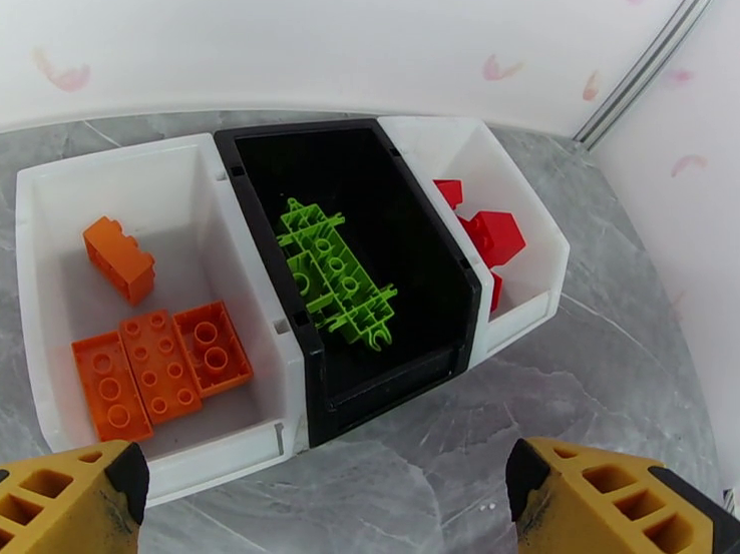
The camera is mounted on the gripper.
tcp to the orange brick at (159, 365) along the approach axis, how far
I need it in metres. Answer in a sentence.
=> Counting only the direction the gripper points, the orange brick at (159, 365) is ahead of the jaw tips by 0.111 m.
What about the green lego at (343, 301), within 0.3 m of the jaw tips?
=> Yep
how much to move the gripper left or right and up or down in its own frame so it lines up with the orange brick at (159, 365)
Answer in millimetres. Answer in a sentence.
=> The in-plane displacement from the gripper axis to the orange brick at (159, 365) amounts to 99 mm left and 68 mm down.
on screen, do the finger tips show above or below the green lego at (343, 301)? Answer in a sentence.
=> The finger tips appear below the green lego at (343, 301) in the picture.
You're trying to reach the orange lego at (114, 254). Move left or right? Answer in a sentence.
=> To line up with the orange lego at (114, 254), the gripper must shift left.
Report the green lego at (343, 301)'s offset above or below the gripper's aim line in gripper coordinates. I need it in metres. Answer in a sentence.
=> The up/down move of the end effector in its own frame that lines it up with the green lego at (343, 301) is 0.062 m down.
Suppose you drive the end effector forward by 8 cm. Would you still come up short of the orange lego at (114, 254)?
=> Yep
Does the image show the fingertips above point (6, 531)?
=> Yep.
